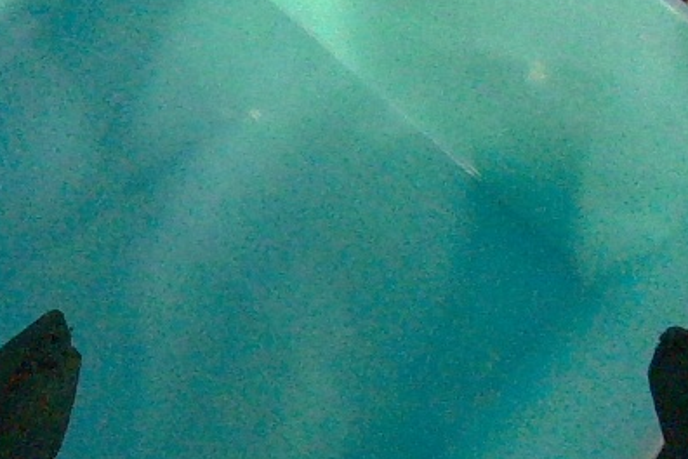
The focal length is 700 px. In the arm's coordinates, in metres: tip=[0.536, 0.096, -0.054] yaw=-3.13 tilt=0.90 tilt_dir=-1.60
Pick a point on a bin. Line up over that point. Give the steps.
Bin: at (176, 49)
Where the gripper would land: (315, 396)
Gap right in the picture ≈ -0.051 m
Gap up in the picture ≈ 0.123 m
Picture right, in the arm's axes = (cos(yaw), sin(yaw)) = (cos(-3.13), sin(-3.13)) = (-1.000, -0.012)
Picture up, in the arm's axes = (-sin(yaw), cos(yaw)) = (0.012, -1.000)
Move = gap right × picture right + gap up × picture up = -0.051 × (-1.000, -0.012) + 0.123 × (0.012, -1.000) = (0.052, -0.122) m
Goal = tip + move = (0.536, 0.096) + (0.052, -0.122) = (0.588, -0.026) m
Distance to move = √(0.052² + (-0.122)²) = 0.133 m
Lined up before the move (within 0.02 m)? 0.133 ≥ 0.02, so no
